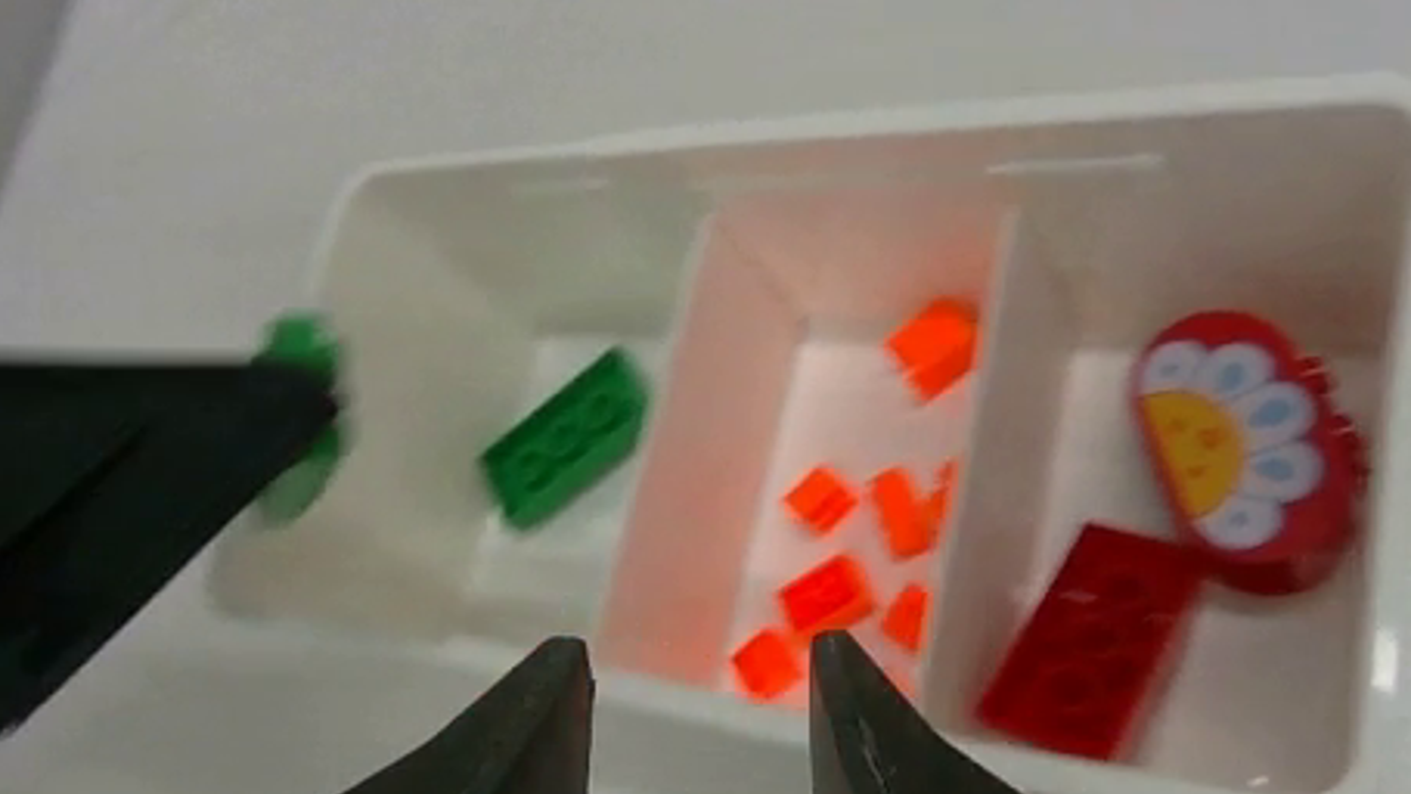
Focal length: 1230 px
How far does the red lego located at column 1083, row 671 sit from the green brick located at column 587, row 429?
0.190 metres
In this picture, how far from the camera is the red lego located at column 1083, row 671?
0.278 metres
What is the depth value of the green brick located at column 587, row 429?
0.404 metres
